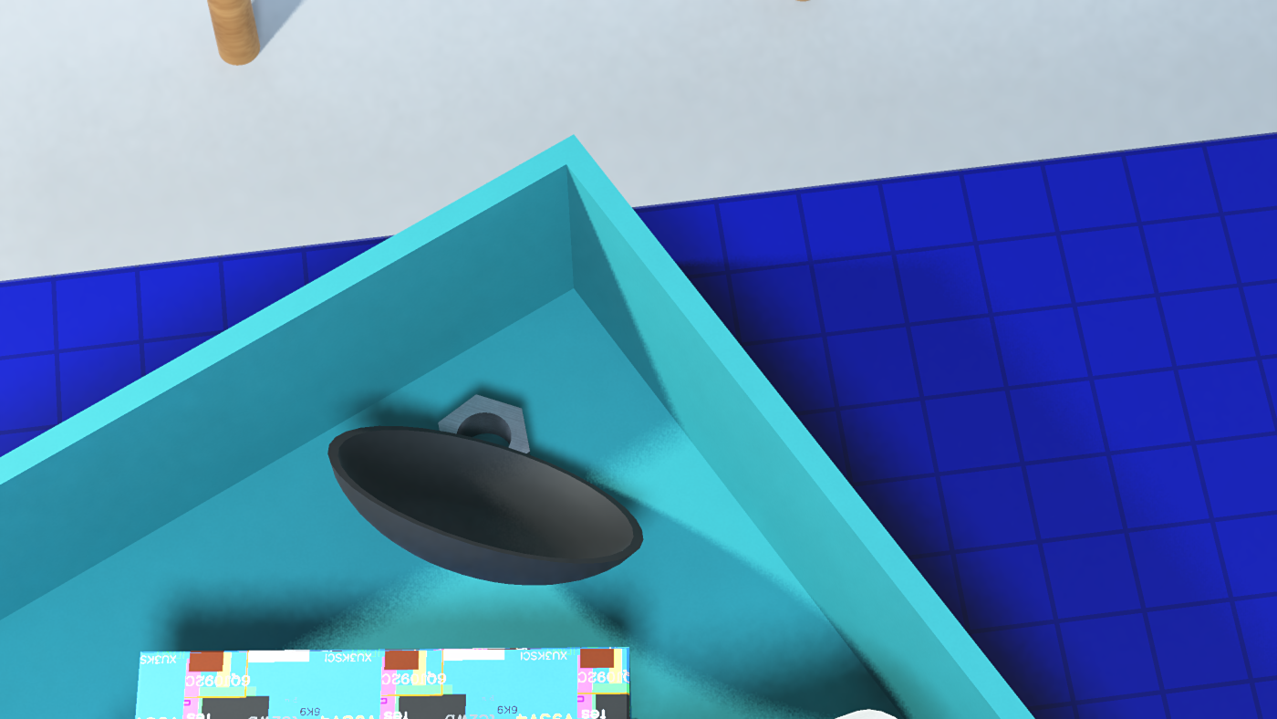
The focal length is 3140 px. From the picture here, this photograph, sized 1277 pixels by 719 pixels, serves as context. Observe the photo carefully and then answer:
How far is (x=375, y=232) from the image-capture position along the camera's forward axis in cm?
202.0

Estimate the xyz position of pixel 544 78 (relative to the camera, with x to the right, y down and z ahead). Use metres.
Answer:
(-0.063, -0.186, 2.076)

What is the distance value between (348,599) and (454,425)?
0.201ft

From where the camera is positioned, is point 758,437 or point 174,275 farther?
point 174,275

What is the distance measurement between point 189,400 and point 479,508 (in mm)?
92

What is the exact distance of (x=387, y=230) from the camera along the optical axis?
2.021m

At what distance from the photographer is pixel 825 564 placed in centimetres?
90.2

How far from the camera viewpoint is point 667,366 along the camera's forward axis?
0.939 m

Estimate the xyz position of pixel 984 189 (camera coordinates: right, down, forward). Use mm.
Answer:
(111, -55, 1005)

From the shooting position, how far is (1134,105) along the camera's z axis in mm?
2061

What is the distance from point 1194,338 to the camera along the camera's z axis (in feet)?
3.206

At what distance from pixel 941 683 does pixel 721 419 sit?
108 millimetres

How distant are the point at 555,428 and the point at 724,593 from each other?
0.076 m

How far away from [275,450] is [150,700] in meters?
0.113

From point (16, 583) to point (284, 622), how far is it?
0.259ft

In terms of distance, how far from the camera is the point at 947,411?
3.168 ft

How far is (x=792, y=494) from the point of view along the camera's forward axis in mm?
895

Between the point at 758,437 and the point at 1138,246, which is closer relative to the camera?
the point at 758,437

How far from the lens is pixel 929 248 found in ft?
3.261

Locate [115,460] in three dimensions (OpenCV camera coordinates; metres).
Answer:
(-0.150, 0.029, 0.900)
